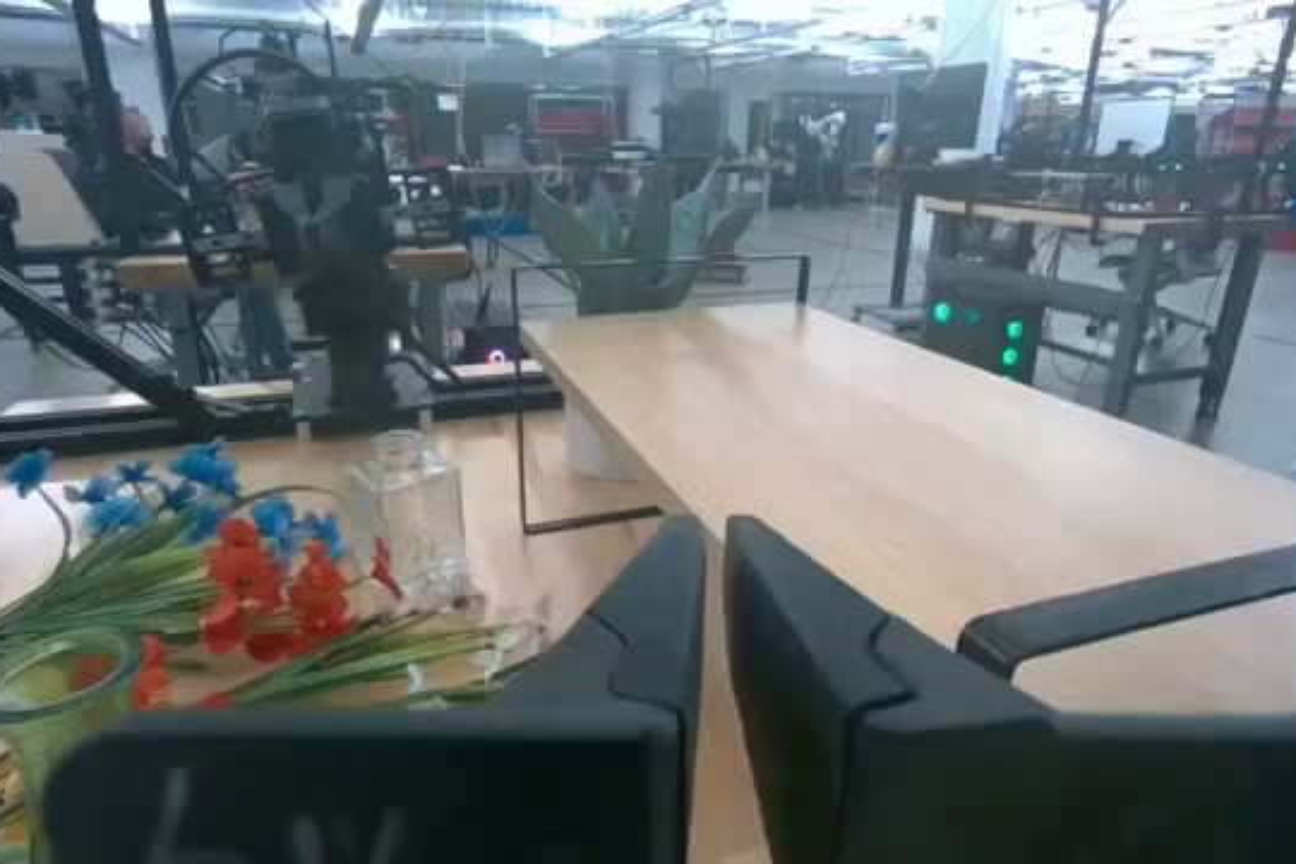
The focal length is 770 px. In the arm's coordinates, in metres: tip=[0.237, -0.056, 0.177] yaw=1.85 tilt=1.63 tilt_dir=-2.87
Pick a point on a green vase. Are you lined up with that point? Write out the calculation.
Green vase: pixel (49, 694)
Going straight down, the gripper lands at: (706, 824)
Error right in the picture ≈ -0.159 m
Error up in the picture ≈ 0.065 m
Picture right, in the arm's axes = (cos(yaw), sin(yaw)) = (cos(1.85), sin(1.85)) = (-0.276, 0.961)
Picture up, in the arm's axes = (-sin(yaw), cos(yaw)) = (-0.961, -0.276)
Move = error right × picture right + error up × picture up = -0.159 × (-0.276, 0.961) + 0.065 × (-0.961, -0.276) = (-0.019, -0.171) m
Target = tip + move = (0.237, -0.056) + (-0.019, -0.171) = (0.218, -0.227) m
Distance to move = √((-0.019)² + (-0.171)²) = 0.172 m
Lined up (within 0.02 m)? 0.172 ≥ 0.02, so no
